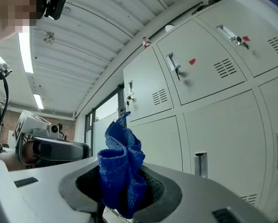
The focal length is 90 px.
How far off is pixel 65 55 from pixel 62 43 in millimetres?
288

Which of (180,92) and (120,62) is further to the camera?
(120,62)

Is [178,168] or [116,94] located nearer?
[178,168]

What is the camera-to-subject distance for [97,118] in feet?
8.99

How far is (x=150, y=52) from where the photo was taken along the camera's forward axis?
19.34 inches

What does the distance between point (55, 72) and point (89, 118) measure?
2.23 m

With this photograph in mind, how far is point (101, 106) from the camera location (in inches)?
106.22

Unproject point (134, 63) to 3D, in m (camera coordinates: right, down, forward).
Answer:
(-0.023, -0.337, 0.579)

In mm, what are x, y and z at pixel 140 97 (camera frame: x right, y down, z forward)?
(9, -79, 489)

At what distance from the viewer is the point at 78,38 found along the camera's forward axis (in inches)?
38.91

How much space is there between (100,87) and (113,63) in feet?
2.24

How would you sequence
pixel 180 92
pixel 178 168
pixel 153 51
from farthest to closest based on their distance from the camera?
1. pixel 153 51
2. pixel 180 92
3. pixel 178 168

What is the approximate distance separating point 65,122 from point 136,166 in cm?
470.7

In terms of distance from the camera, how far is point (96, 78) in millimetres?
1975

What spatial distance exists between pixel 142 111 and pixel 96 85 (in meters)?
2.09

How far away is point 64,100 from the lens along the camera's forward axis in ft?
8.03

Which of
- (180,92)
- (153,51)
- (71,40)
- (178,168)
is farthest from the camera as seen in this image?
(71,40)

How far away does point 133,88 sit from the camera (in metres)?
0.54

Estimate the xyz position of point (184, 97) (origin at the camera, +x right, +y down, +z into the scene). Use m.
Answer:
(0.179, -0.055, 0.329)

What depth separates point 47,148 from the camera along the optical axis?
7.5 cm

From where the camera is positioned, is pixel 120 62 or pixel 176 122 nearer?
pixel 176 122

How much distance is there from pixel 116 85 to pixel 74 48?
1.21 m

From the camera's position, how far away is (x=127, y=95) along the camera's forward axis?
0.57 meters
